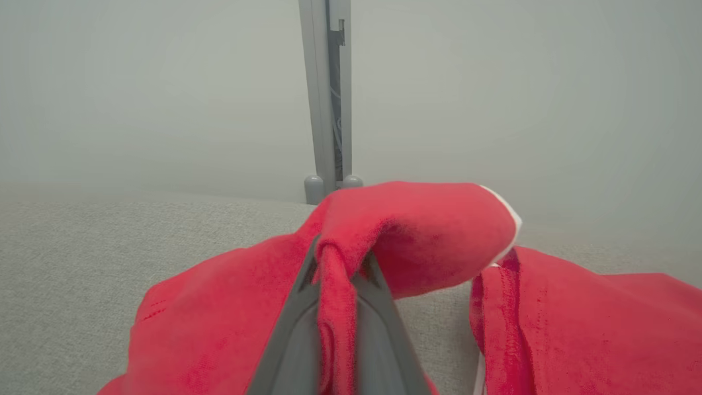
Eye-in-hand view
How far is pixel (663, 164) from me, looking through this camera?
51 centimeters

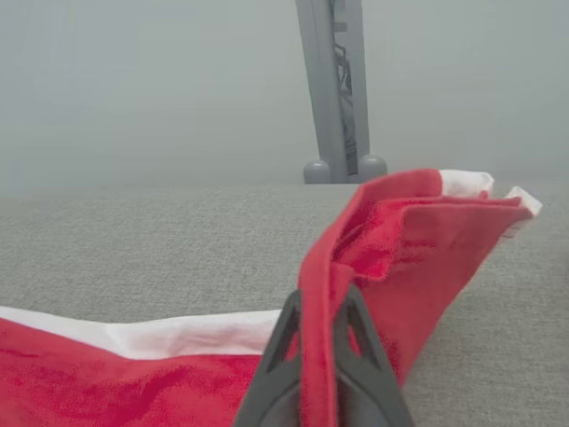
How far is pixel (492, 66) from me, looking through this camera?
53 centimeters

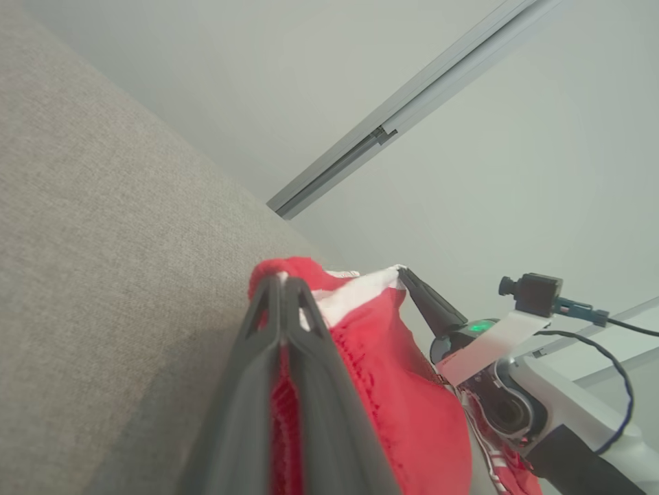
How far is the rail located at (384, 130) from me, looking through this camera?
62 centimeters

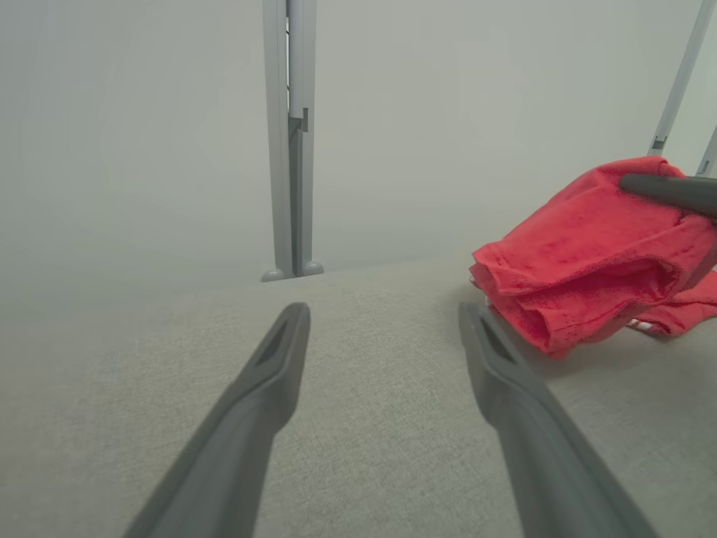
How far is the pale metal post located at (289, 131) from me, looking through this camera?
61 centimeters

